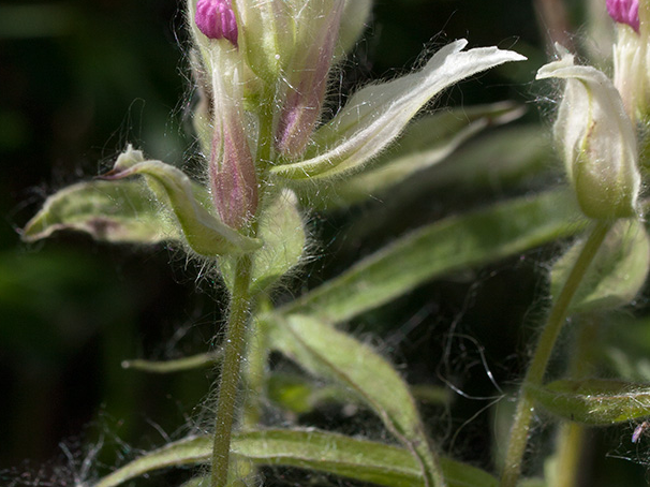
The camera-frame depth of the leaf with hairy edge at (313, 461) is 18.2 cm.
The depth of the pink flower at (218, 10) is 16.9 cm.
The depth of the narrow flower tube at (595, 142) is 17.7 cm.
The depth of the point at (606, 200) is 17.8 cm.
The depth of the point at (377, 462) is 18.3 cm.
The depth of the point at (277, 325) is 20.8 cm.
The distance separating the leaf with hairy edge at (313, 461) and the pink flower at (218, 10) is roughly 4.9 cm.
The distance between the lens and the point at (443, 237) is 22.7 cm.
